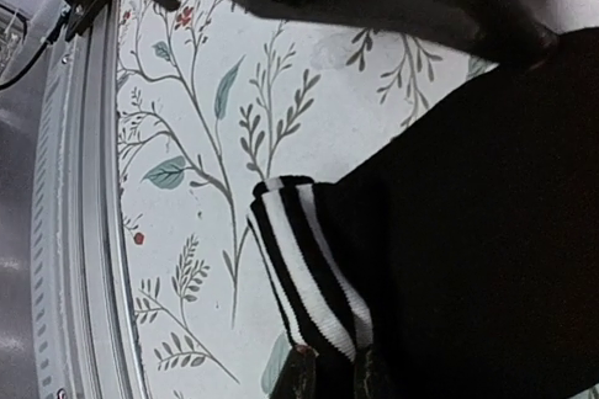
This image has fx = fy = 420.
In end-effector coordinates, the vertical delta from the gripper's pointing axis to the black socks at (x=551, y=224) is 0.037 m up.
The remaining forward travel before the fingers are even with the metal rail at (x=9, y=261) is 0.148 m.
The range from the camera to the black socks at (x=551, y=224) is 0.081 m.
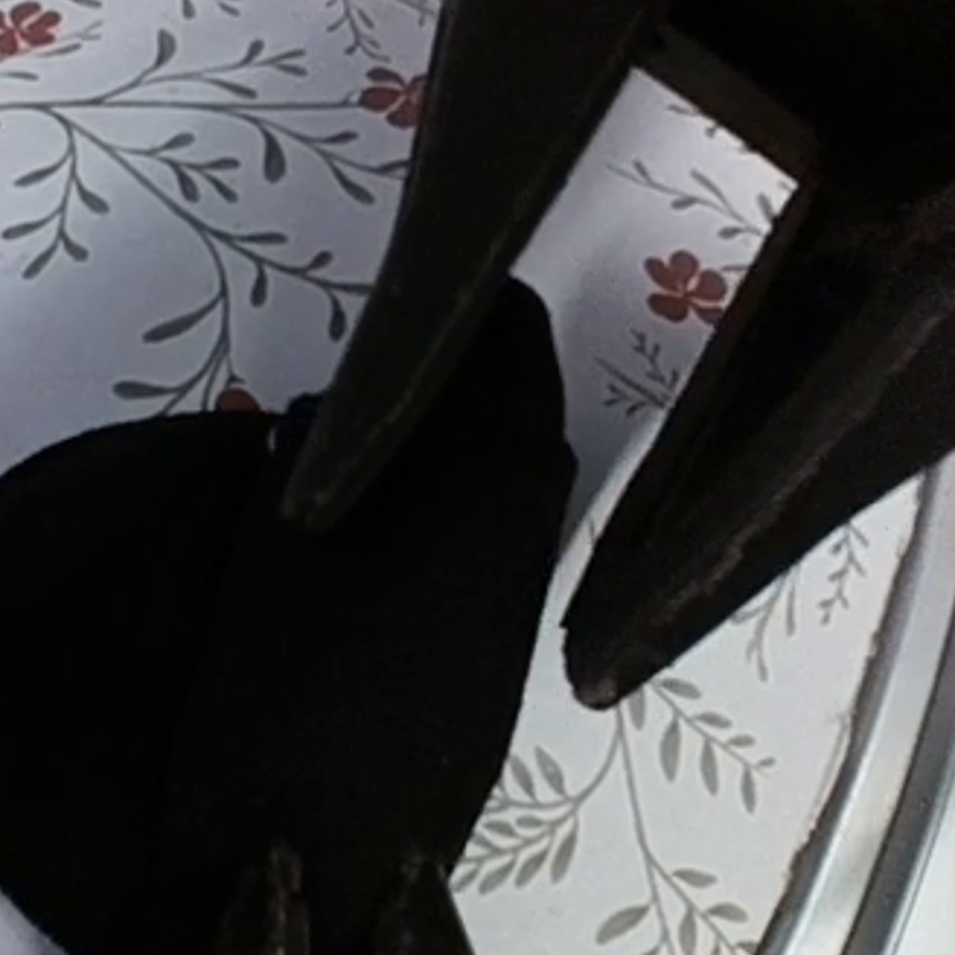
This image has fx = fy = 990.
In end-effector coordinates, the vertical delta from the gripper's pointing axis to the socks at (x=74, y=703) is 0.007 m up.
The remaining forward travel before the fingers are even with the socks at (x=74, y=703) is 0.022 m.
